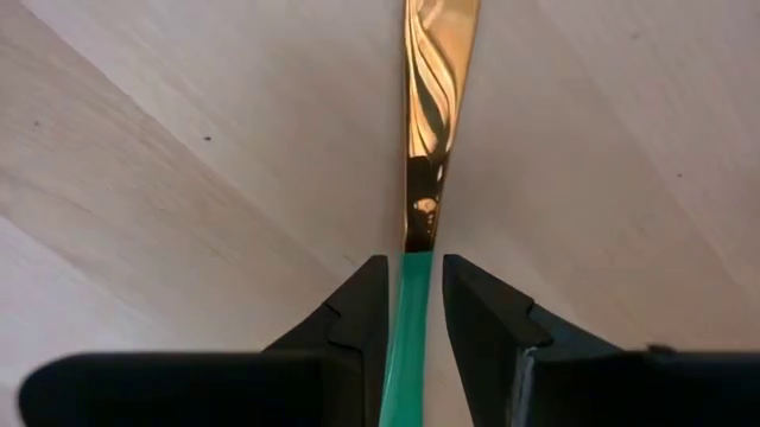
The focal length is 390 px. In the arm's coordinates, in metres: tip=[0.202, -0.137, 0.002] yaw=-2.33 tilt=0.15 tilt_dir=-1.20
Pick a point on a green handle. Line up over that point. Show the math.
Green handle: at (407, 344)
Going straight down, the gripper lands at: (408, 263)
Offset right in the picture ≈ 0.001 m
Offset up in the picture ≈ -0.028 m
Picture right, in the arm's axes = (cos(yaw), sin(yaw)) = (cos(-2.33), sin(-2.33)) = (-0.688, -0.725)
Picture up, in the arm's axes = (-sin(yaw), cos(yaw)) = (0.725, -0.688)
Move = offset right × picture right + offset up × picture up = 0.001 × (-0.688, -0.725) + (-0.028) × (0.725, -0.688) = (-0.021, 0.019) m
Target = tip + move = (0.202, -0.137) + (-0.021, 0.019) = (0.181, -0.118) m
Length of the move = √((-0.021)² + 0.019²) = 0.028 m
Lined up before moving (within 0.02 m)? 0.028 ≥ 0.02, so no
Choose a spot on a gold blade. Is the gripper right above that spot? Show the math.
Gold blade: at (434, 82)
Going straight down, the gripper lands at: (408, 263)
Offset right in the picture ≈ 0.006 m
Offset up in the picture ≈ 0.054 m
Picture right, in the arm's axes = (cos(yaw), sin(yaw)) = (cos(-2.33), sin(-2.33)) = (-0.688, -0.725)
Picture up, in the arm's axes = (-sin(yaw), cos(yaw)) = (0.725, -0.688)
Move = offset right × picture right + offset up × picture up = 0.006 × (-0.688, -0.725) + 0.054 × (0.725, -0.688) = (0.035, -0.042) m
Target = tip + move = (0.202, -0.137) + (0.035, -0.042) = (0.237, -0.179) m
Length of the move = √(0.035² + (-0.042)²) = 0.055 m
Lined up (within 0.02 m)? 0.055 ≥ 0.02, so no
